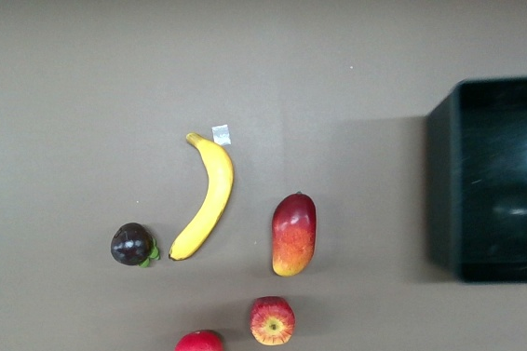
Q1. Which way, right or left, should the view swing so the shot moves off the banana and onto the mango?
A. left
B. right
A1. B.

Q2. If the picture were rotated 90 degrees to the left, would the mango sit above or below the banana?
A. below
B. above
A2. B.

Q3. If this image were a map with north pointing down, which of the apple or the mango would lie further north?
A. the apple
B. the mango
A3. A.

